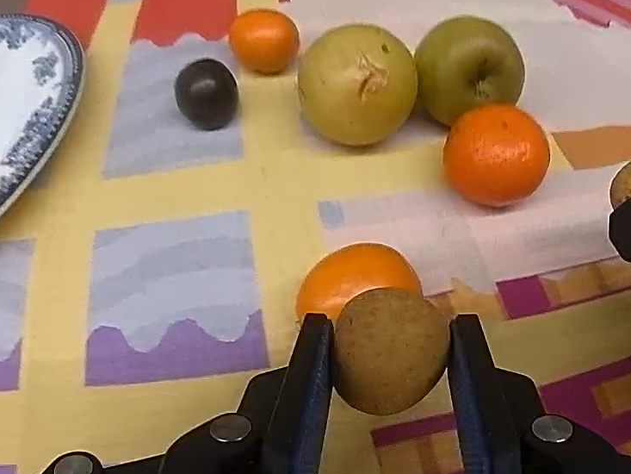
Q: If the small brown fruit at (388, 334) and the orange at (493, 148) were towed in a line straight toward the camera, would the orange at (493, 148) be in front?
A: no
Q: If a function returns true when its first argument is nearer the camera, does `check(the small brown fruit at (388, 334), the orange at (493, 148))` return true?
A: yes
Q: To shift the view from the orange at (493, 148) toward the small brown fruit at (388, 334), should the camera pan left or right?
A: left
